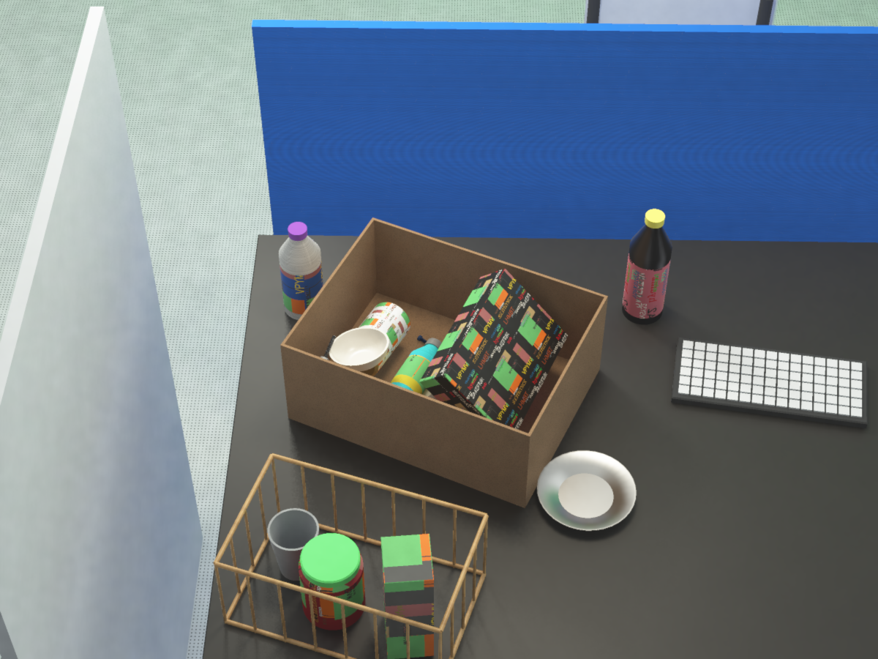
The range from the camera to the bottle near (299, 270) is 2.54 m.
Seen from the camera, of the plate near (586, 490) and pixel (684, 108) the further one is pixel (684, 108).
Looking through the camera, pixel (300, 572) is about 2.18 m away.
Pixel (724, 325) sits 2.62 m from the camera.
